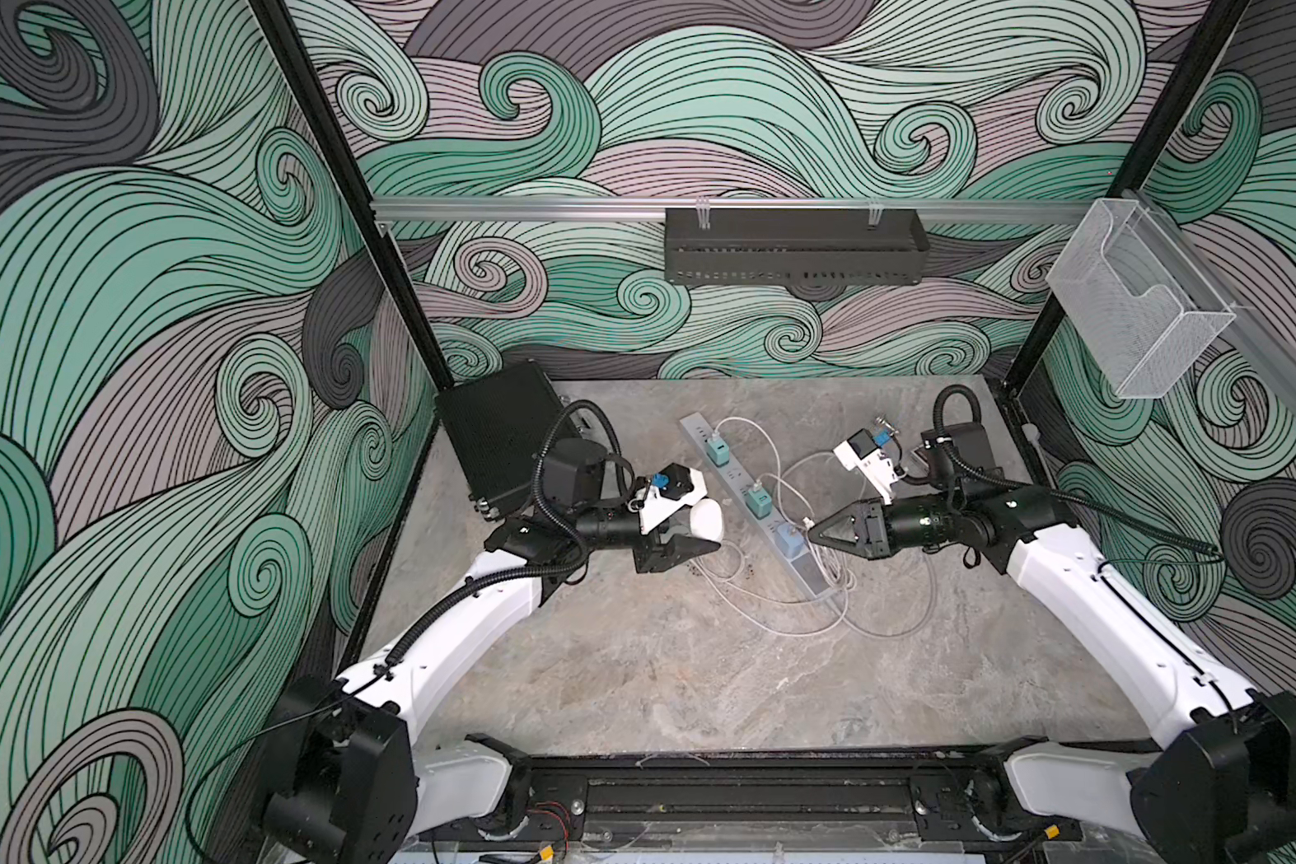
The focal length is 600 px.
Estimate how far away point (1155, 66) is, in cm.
82.1
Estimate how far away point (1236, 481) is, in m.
0.768
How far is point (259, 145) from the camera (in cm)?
76.0
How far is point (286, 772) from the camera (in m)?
0.412
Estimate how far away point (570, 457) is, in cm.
62.7
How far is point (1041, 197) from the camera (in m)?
0.977
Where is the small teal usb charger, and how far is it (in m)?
(719, 454), 1.035 m
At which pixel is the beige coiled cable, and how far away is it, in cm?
(835, 633), 89.9 cm
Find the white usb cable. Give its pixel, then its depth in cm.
(847, 597), 93.0 cm
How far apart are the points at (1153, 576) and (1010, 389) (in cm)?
47.7
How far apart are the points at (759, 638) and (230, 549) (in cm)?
69.1
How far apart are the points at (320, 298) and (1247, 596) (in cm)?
131.9
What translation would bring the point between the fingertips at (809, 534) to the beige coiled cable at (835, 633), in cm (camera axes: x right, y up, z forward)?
6.8, -17.7, 16.3
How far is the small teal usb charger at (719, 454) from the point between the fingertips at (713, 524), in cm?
28.8
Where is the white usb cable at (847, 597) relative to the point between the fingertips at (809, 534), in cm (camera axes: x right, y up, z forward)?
9.3, -13.0, 19.3
